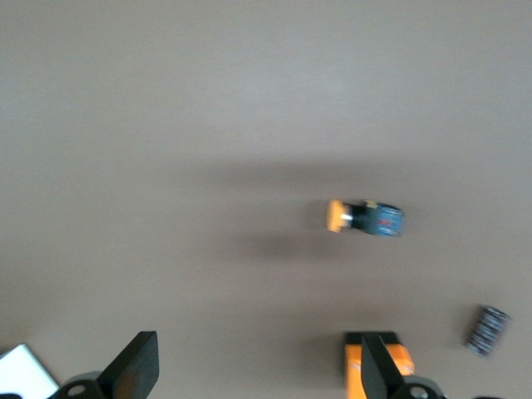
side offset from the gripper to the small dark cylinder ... right by 27.7 cm
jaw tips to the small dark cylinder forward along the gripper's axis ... 27.1 cm
